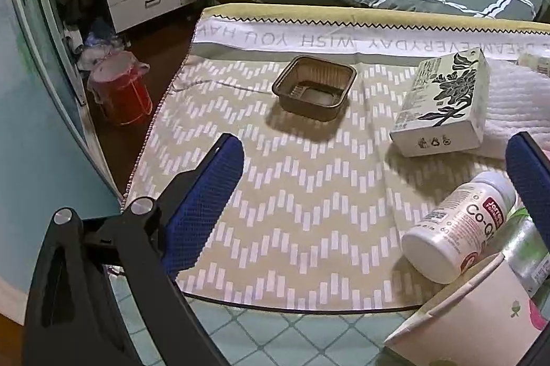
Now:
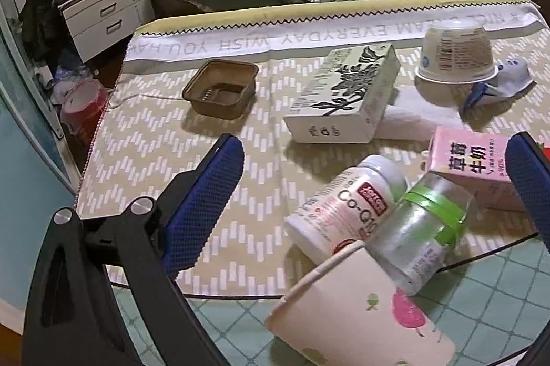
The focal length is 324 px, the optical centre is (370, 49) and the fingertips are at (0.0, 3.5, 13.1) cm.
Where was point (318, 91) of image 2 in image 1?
[421, 103]
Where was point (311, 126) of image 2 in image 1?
[420, 139]
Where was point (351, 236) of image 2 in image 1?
[476, 248]
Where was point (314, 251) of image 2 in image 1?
[440, 264]
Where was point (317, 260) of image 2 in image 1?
[429, 272]
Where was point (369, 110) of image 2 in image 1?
[477, 117]
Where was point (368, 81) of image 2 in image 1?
[470, 88]
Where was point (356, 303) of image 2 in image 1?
[503, 311]
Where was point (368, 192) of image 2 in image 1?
[492, 207]
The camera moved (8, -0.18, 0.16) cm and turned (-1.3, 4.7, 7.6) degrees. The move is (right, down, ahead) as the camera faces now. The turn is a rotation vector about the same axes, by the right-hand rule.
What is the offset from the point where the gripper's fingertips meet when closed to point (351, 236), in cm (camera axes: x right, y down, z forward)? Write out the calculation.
Same point in image 1: (476, 248)
Lens distortion: too large to triangulate
Depth ≈ 17.4 cm
Right of the camera ≈ -1.1 cm
Down from the camera ≈ 11.4 cm
From the fingertips = (right, down, depth) − fingertips = (-1.1, 11.4, 17.4) − (0.0, 3.5, 13.1) = (-1.1, 7.9, 4.3) cm
Is that point where the fingertips would close? no
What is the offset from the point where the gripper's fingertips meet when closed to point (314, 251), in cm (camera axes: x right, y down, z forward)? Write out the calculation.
Same point in image 1: (440, 264)
Lens distortion: too large to triangulate
Depth ≈ 16.9 cm
Right of the camera ≈ -3.5 cm
Down from the camera ≈ 12.5 cm
From the fingertips = (right, down, depth) − fingertips = (-3.5, 12.5, 16.9) − (0.0, 3.5, 13.1) = (-3.5, 9.0, 3.8) cm
Is that point where the fingertips would close? no
